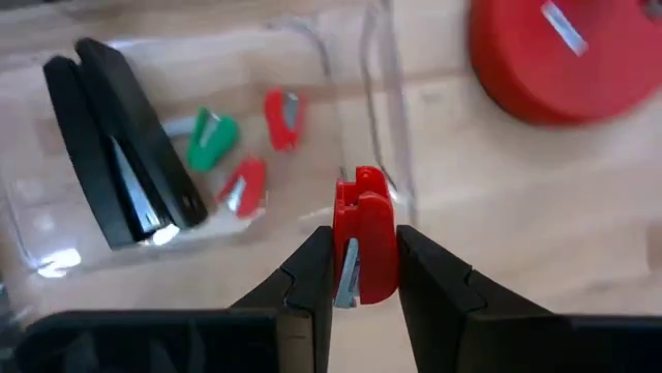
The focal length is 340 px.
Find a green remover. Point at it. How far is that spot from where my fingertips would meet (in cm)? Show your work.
Where the fingertips would meet: pixel (364, 248), depth ≈ 11.0 cm
Green remover: pixel (211, 140), depth ≈ 20.9 cm
Ahead = object depth - fingertip depth = 20.9 - 11.0 = 9.9 cm
Right of the fingertips ≈ -8.6 cm
Down from the fingertips ≈ -5.0 cm
Total distance = sqrt(ahead^2 + right^2 + down^2) = sqrt(9.9^2 + (-8.6)^2 + (-5.0)^2) = 14.0 cm
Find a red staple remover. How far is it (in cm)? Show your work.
Pixel: (368, 207)
Opposite edges: (359, 166), (369, 303)
Span in pixels = sqrt((369 - 359)^2 + (303 - 166)^2) = 137 px
Actual span ≈ 3.9 cm
Distance = focal length * actual span / span in pixels = 340 * 3.9 / 137 = 9.7 cm
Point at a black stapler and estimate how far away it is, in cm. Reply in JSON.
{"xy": [114, 155], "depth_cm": 19.9}
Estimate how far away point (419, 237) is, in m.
0.095
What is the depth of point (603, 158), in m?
0.251
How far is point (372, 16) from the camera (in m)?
0.227
